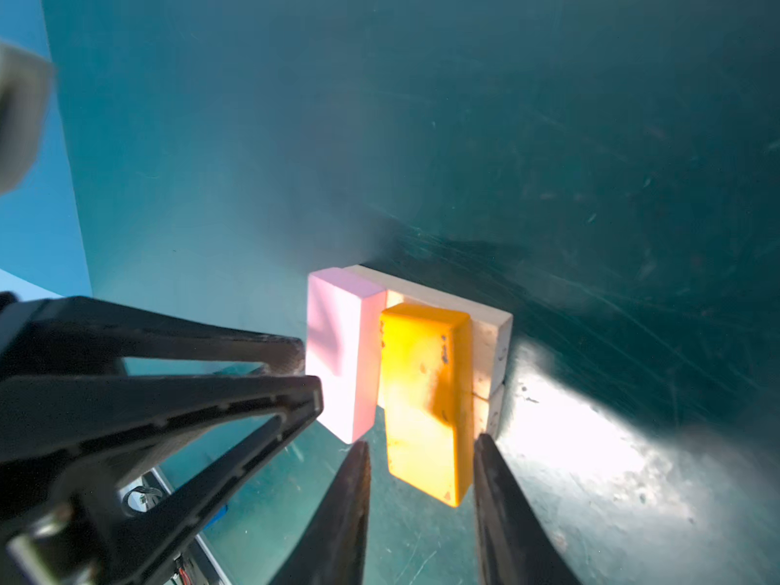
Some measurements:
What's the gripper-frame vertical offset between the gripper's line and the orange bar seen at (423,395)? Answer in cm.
Up: 1.0 centimetres

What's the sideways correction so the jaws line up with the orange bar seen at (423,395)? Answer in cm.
Right: 0.4 centimetres

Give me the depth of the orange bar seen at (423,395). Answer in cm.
10.1 centimetres

